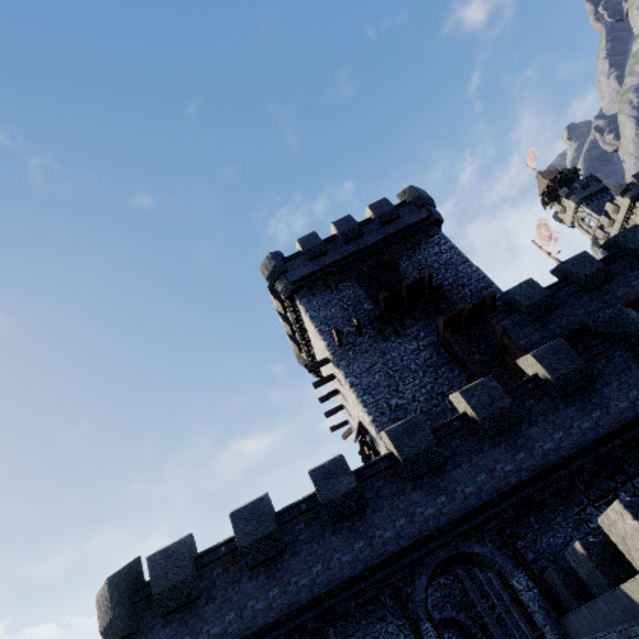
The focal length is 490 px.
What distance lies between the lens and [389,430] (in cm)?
1732

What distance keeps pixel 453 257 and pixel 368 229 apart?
5423 millimetres

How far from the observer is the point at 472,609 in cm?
3020

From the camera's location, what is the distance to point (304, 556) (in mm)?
15944

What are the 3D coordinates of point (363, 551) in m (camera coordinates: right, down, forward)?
(1.35, 7.24, 15.75)

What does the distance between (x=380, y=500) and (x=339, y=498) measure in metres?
1.38

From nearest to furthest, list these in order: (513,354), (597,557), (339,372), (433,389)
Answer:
(597,557) < (513,354) < (433,389) < (339,372)

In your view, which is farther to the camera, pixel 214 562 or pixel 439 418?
pixel 439 418

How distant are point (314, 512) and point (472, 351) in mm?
12316

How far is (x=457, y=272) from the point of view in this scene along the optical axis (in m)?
27.8

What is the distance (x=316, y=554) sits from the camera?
1592cm

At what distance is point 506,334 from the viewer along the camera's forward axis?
880 inches

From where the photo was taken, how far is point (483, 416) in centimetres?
1707

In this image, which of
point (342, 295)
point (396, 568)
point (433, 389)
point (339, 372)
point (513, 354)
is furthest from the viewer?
point (342, 295)

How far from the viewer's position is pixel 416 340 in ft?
84.4

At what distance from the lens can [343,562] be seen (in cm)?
1567

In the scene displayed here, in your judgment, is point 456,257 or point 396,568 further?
point 456,257

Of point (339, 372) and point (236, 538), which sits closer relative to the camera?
point (236, 538)

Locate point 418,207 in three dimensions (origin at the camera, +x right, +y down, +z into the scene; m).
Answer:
(6.17, -7.12, 30.64)

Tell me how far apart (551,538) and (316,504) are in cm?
726

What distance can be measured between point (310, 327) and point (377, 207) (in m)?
8.93

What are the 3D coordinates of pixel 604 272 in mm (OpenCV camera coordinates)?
(13034, -2215, 22988)

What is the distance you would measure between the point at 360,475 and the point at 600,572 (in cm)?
775
